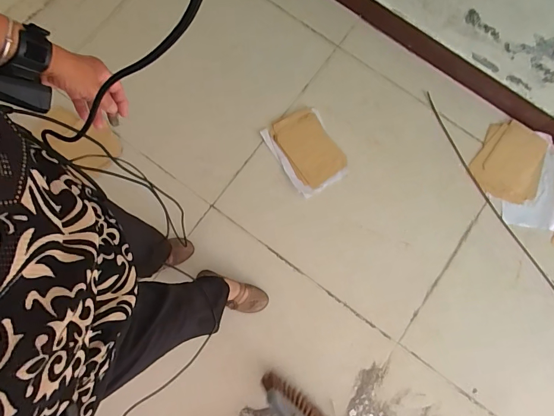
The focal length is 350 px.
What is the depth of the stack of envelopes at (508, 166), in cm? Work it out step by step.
Edges: (528, 128), (492, 196)
Physical size ~ 30.2 cm
Size in pixels = sqrt((528 - 492)**2 + (196 - 128)**2) = 77 px
Depth = focal length * physical size / size in pixels = 350 * 30.2 / 77 = 137.3 cm
